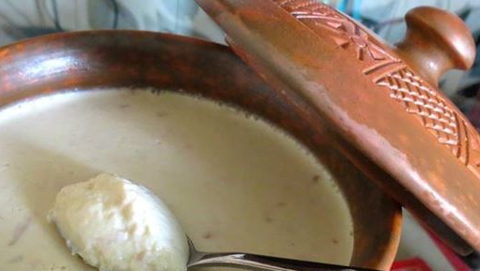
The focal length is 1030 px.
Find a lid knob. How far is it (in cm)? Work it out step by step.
Pixel: (436, 43)
Edge pixels: (405, 21), (472, 64)
Size in pixels = √((472 - 405)² + (64 - 21)²) = 80 px
True size ≈ 3.1 cm
Depth = focal length · true size / size in pixels = 1030 · 3.1 / 80 = 39.9 cm
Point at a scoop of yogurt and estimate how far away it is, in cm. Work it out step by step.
Pixel: (120, 230)
Edge pixels: (57, 194), (185, 265)
Size in pixels = √((185 - 57)² + (265 - 194)²) = 146 px
True size ≈ 5.8 cm
Depth = focal length · true size / size in pixels = 1030 · 5.8 / 146 = 40.9 cm
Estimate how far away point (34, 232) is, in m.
0.42
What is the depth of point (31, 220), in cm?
42.8
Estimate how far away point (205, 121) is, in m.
0.48
